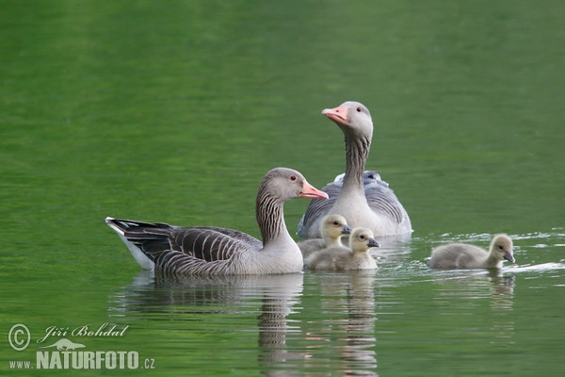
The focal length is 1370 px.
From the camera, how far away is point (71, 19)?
4147 cm

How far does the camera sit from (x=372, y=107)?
27.6 metres

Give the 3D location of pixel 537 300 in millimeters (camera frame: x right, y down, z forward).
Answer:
(2514, 1102, 13516)

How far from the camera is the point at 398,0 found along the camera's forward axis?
152 feet

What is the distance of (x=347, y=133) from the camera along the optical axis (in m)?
18.2

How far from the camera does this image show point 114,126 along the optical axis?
86.2 feet

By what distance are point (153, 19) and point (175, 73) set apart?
976 centimetres

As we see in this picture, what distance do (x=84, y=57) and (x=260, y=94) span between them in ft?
23.8

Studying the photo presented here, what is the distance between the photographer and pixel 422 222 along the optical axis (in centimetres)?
1828

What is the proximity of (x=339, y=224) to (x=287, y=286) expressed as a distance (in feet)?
6.41

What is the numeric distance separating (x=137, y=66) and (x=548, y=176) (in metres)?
16.2

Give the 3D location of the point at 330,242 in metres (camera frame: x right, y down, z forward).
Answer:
(0.56, 0.64, 16.25)

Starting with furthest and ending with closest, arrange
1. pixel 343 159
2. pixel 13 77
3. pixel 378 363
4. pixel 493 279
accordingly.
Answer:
1. pixel 13 77
2. pixel 343 159
3. pixel 493 279
4. pixel 378 363

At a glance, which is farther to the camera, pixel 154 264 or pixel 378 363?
pixel 154 264

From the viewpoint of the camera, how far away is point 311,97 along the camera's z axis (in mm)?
29297

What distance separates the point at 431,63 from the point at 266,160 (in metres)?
12.4

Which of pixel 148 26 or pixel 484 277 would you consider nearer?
pixel 484 277

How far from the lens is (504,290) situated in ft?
46.3

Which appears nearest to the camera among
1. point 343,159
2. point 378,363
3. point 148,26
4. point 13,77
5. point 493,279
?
point 378,363

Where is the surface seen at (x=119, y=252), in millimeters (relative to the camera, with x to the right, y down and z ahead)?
(-1989, 774, 16672)

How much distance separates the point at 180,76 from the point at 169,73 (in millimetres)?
558

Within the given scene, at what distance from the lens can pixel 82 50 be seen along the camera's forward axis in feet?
119

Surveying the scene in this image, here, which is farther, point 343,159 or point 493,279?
point 343,159
